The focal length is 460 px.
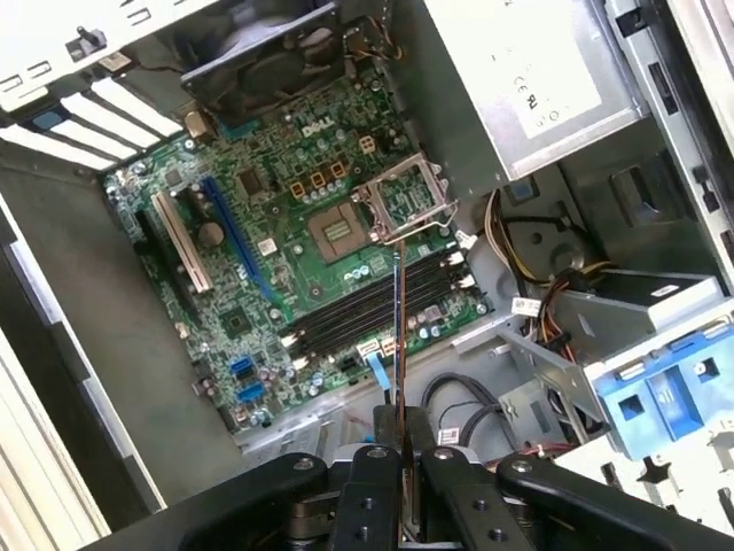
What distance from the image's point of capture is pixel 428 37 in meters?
0.25

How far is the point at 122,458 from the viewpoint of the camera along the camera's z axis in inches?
9.07

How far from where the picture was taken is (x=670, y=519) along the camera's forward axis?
0.08 metres

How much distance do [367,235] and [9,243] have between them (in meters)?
0.23

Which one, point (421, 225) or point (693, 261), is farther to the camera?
point (421, 225)

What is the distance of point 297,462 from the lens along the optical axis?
0.11 metres

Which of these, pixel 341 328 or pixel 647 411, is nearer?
pixel 647 411

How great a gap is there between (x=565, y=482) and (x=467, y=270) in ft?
0.89

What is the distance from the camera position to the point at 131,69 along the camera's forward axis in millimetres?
239

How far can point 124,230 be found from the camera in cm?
37.4

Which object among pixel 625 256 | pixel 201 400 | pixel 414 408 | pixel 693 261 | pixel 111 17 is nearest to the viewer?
pixel 414 408

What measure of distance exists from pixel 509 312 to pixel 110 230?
0.34 m

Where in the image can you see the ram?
(399, 344)

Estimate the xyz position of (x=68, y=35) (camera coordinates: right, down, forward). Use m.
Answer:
(-0.141, -0.116, 0.211)

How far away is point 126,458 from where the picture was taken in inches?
9.10

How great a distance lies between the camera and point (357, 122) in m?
0.37

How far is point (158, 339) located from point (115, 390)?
80mm

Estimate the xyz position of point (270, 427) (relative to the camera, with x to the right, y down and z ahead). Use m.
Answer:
(-0.085, 0.128, 0.393)
